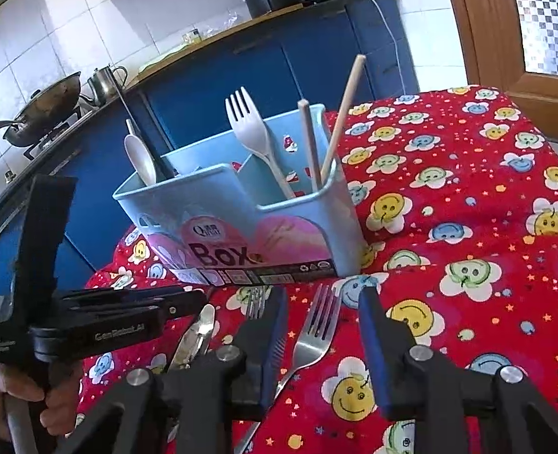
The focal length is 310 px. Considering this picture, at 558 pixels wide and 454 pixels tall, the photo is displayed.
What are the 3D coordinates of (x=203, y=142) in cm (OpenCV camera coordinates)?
(-6.6, -7.1, 25.0)

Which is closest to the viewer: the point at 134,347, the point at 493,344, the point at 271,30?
the point at 493,344

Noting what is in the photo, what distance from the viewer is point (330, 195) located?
0.187m

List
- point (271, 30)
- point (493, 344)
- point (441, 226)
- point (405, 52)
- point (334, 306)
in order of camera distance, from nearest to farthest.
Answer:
point (493, 344), point (334, 306), point (441, 226), point (271, 30), point (405, 52)

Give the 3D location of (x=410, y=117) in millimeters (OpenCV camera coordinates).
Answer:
(168, -143, 354)

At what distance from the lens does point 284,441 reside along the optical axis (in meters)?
0.139

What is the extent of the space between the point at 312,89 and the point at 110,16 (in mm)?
923

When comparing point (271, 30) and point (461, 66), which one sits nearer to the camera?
point (271, 30)

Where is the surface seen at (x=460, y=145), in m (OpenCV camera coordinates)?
(0.185, -0.084, 0.267)

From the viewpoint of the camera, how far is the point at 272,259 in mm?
224

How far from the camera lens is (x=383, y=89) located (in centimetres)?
122.2

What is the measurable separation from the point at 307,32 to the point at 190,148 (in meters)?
0.905

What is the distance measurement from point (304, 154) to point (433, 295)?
0.449 ft

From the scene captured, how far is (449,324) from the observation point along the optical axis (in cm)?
14.8

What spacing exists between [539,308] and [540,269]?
0.029 m

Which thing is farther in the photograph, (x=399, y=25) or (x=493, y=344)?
(x=399, y=25)

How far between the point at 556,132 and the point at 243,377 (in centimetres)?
156.0

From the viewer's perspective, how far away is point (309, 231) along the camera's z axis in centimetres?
19.8

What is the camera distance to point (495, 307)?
0.139m

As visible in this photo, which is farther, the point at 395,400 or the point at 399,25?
the point at 399,25

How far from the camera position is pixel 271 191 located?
24.2cm

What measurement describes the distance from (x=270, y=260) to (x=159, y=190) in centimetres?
9.6

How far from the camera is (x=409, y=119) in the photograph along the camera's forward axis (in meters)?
0.354
